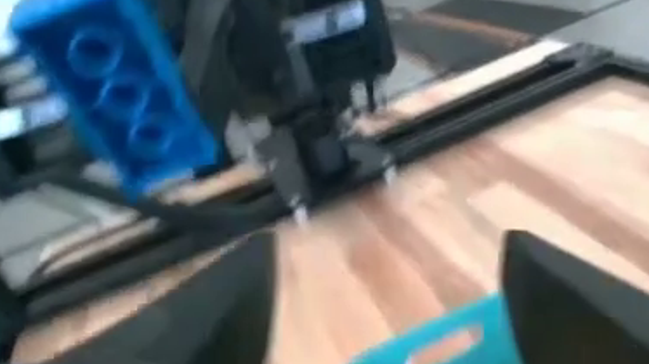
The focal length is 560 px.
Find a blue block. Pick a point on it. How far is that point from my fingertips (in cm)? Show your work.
Where the fingertips would meet: pixel (393, 255), depth ≈ 10.9 cm
Blue block: pixel (85, 28), depth ≈ 14.1 cm
Ahead = object depth - fingertip depth = 14.1 - 10.9 = 3.2 cm
Right of the fingertips ≈ -7.4 cm
Down from the fingertips ≈ -5.1 cm
Total distance = √(ahead² + right² + down²) = √(3.2² + (-7.4)² + (-5.1)²) = 9.5 cm
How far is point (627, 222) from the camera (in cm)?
44.6
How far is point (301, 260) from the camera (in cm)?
52.9
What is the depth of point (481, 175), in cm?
56.6
